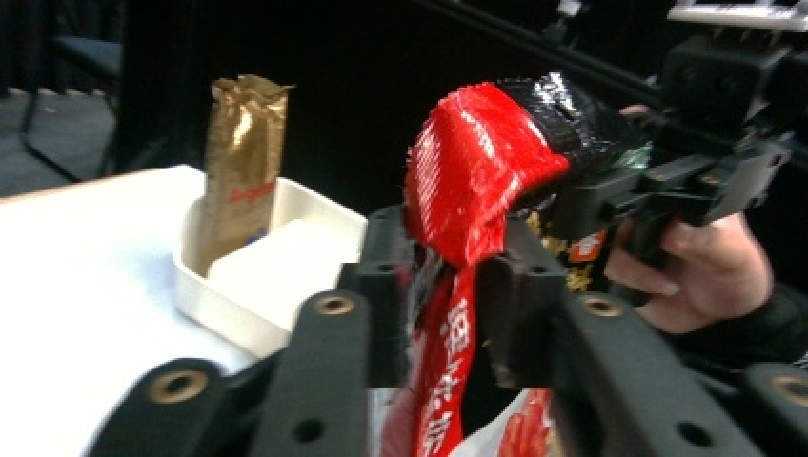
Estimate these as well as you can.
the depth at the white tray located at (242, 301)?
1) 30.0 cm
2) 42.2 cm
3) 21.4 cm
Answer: 1) 30.0 cm
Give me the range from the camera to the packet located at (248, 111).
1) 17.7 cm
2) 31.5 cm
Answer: 2) 31.5 cm
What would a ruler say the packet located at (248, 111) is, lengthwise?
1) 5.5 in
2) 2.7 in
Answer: 1) 5.5 in
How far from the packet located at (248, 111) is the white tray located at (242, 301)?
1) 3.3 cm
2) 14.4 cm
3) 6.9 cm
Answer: 2) 14.4 cm
